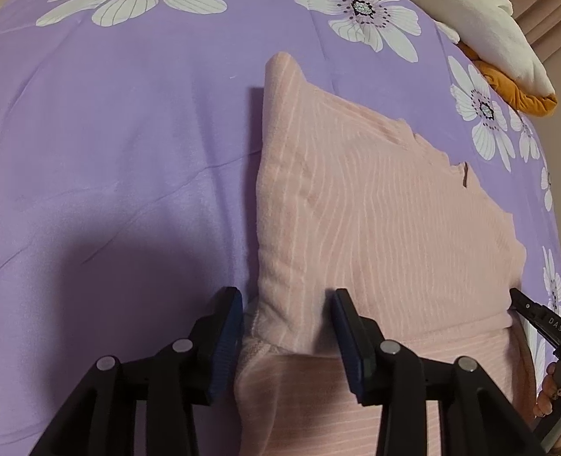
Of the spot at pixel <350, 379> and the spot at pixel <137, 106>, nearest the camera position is the spot at pixel <350, 379>.
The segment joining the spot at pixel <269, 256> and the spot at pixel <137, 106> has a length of 11.3 cm.
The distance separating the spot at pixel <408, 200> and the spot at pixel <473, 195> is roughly 13.0 cm.
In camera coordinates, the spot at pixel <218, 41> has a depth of 17.4 cm.
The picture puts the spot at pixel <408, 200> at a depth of 17.2 cm.
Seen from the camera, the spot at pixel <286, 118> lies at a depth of 13.1 cm.
